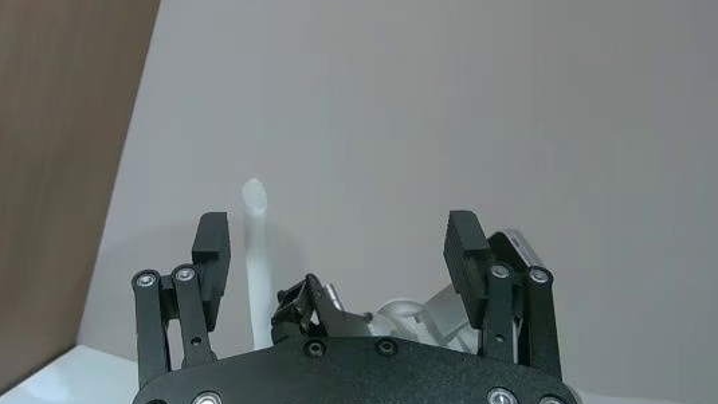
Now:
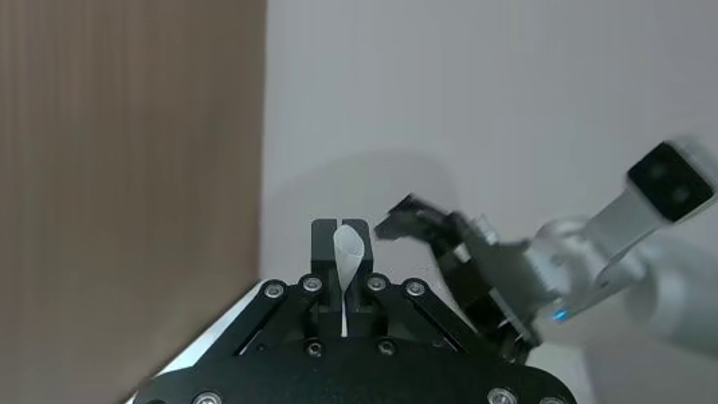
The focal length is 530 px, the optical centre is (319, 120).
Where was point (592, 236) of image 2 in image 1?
[426, 319]
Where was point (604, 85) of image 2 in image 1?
[447, 187]
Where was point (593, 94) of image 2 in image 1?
[438, 194]
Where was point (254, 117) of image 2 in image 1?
[109, 166]
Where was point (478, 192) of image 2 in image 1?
[324, 274]
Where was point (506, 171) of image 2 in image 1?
[353, 256]
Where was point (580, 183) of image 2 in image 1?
[417, 275]
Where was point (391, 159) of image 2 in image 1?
[244, 229]
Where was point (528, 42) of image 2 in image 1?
[388, 137]
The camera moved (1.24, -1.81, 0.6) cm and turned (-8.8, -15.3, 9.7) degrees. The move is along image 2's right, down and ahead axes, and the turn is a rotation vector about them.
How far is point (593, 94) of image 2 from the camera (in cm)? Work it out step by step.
In image 1: (438, 194)
Lens distortion: small
Without the rotation = (438, 194) rotated by (8.8, 15.3, -9.7) degrees = (604, 80)
Disparity in y = 80 - 94 = -14 px
Pixels from centre = 80 - 120 = -40 px
Depth = (focal length × move down - pixels from centre × move ahead) / disparity = (530 × (-1.81) - (-40) × 0.6) / (-14) = (-959.3 - (-24)) / (-14) = -935.3 / (-14) = 66.8 cm
